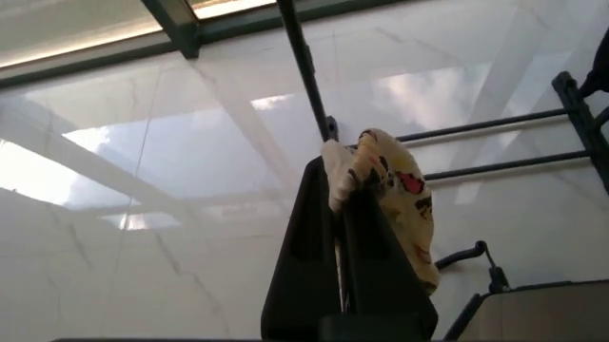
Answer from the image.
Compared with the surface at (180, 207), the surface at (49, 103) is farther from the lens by 0.402 m.
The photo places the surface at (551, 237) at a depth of 0.786 m.
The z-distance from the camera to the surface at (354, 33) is 1.181 m.
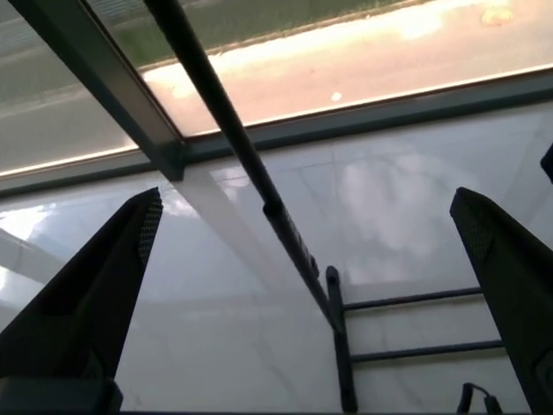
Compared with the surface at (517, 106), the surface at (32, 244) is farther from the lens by 0.158 m.
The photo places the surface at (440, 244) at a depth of 0.811 m.
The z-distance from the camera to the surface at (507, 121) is 0.901 m.
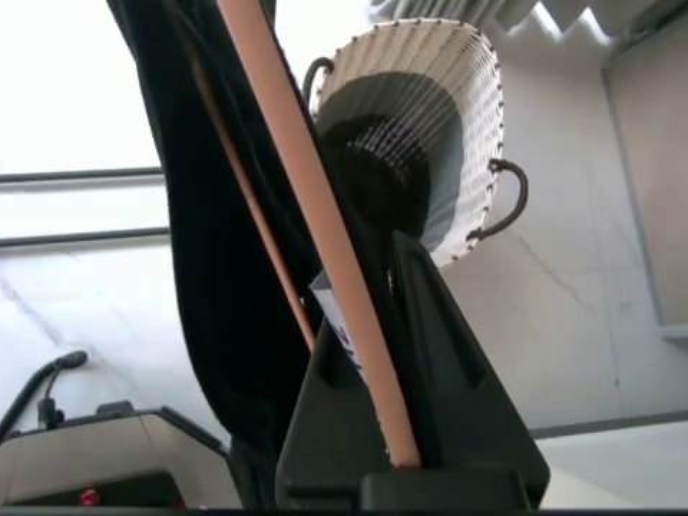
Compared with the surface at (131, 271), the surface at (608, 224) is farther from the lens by 0.276 m.
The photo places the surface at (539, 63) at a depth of 1.335 m.
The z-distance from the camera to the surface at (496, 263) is 1.245 m.
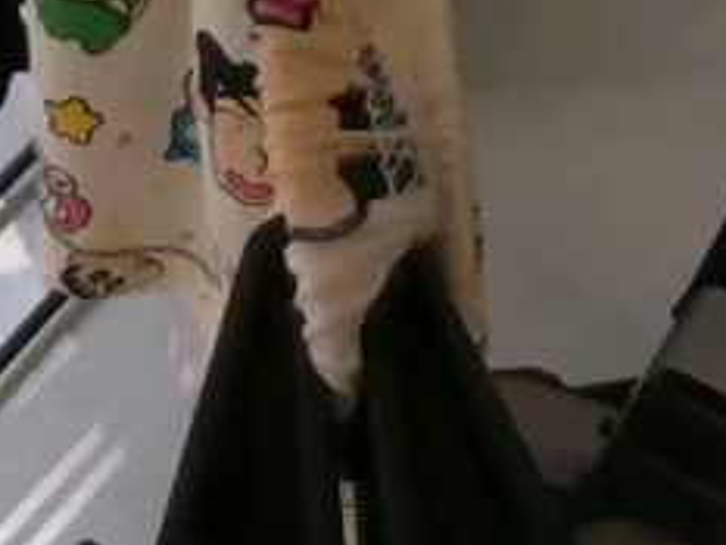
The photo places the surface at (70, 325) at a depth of 1.006 m.
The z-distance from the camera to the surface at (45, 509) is 0.918 m.
